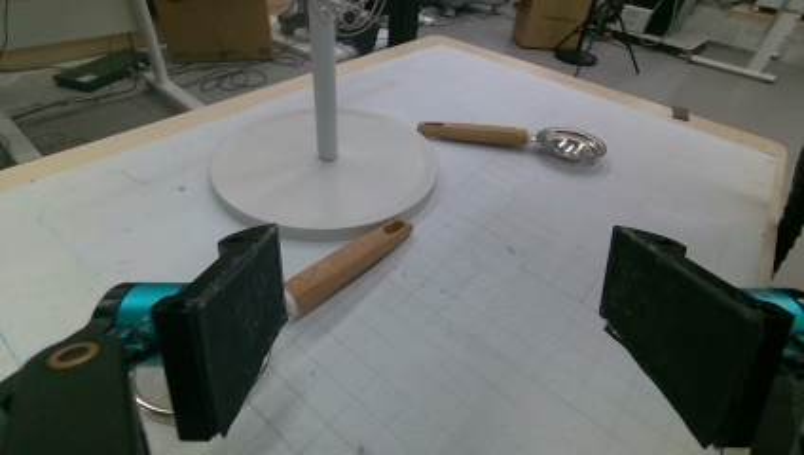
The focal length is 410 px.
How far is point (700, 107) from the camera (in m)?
2.271
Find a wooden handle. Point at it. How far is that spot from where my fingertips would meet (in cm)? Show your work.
Where the fingertips would meet: pixel (437, 254), depth: about 11.4 cm
Wooden handle: pixel (332, 272), depth: about 26.7 cm
Ahead = object depth - fingertip depth = 26.7 - 11.4 = 15.3 cm
Right of the fingertips: about -5.5 cm
Down from the fingertips: about 2.2 cm
Distance = sqrt(ahead^2 + right^2 + down^2) = sqrt(15.3^2 + (-5.5)^2 + 2.2^2) = 16.4 cm
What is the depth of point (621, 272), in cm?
9.6
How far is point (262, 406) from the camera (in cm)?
21.9
